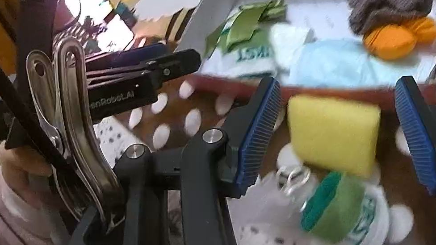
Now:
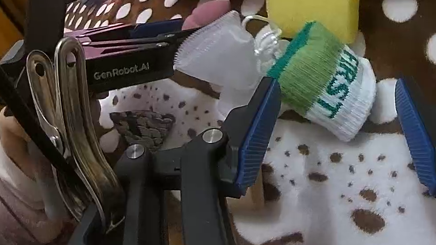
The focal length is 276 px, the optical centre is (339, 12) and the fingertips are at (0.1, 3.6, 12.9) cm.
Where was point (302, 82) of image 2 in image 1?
[332, 226]
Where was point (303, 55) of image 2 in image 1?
[333, 209]
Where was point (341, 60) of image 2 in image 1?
[364, 207]
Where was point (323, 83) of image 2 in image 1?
[350, 228]
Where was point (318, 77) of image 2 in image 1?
[346, 224]
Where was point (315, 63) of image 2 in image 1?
[344, 214]
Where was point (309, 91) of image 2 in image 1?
[338, 232]
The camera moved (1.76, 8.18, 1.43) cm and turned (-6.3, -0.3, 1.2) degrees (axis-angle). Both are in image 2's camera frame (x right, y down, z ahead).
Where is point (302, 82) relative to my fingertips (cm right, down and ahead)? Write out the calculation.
Same point in image 1: (332, 226)
Lens distortion: too large to triangulate
Estimated depth ≈ 12.6 cm
Right of the camera ≈ -1.8 cm
Down from the camera ≈ 3.3 cm
Offset = (right, down, depth) - fingertips = (-1.8, 3.3, 12.6) - (0.1, 3.6, 12.9) = (-1.9, -0.3, -0.3) cm
Would closing now pinch that exact spot? yes
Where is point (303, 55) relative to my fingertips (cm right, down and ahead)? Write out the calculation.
Same point in image 1: (333, 209)
Lens distortion: too large to triangulate
Estimated depth ≈ 13.2 cm
Right of the camera = (x - centre x) · depth / focal length = (303 - 339) · 13.2 / 276 = -1.7 cm
Down from the camera = (y - centre y) · depth / focal length = (55 - 12) · 13.2 / 276 = 2.1 cm
Offset = (right, down, depth) - fingertips = (-1.7, 2.1, 13.2) - (0.1, 3.6, 12.9) = (-1.8, -1.5, 0.3) cm
Would closing now pinch that exact spot? maybe
